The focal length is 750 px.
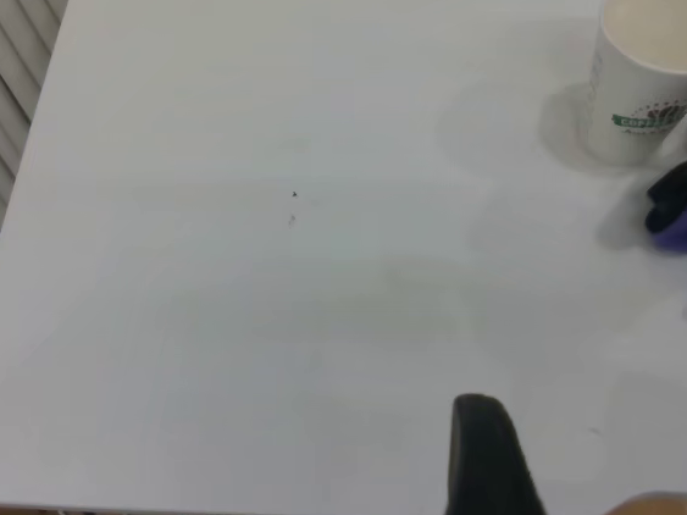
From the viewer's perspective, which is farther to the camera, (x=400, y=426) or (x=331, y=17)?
(x=331, y=17)

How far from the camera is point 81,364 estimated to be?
1.613ft

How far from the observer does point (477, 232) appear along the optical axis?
0.527m

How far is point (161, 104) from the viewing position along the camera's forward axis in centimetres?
59.2

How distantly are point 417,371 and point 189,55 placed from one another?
1.059 feet

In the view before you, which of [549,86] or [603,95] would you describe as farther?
[549,86]

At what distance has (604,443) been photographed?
455 millimetres

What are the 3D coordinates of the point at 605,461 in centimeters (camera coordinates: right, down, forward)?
(15.7, 12.3, 45.0)

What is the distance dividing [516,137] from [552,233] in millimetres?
85

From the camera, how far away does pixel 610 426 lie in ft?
1.507

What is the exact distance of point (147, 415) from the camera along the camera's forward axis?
1.553 ft

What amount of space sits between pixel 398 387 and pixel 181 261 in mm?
176

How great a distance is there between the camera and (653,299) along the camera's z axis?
498 millimetres

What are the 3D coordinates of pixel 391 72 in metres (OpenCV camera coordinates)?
(0.038, -0.147, 0.599)

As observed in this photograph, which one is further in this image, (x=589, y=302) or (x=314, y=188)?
(x=314, y=188)

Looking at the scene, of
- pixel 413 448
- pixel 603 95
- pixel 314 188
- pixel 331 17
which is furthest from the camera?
pixel 331 17

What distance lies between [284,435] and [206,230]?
0.162 meters

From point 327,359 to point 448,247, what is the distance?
0.385 feet

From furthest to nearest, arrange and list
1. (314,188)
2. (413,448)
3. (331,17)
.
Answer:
(331,17) → (314,188) → (413,448)

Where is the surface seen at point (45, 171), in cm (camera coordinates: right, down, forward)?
(-22.3, -6.4, 56.5)

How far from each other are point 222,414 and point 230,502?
54 millimetres

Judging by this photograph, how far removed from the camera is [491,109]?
22.75 inches

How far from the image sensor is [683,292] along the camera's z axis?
0.500 m
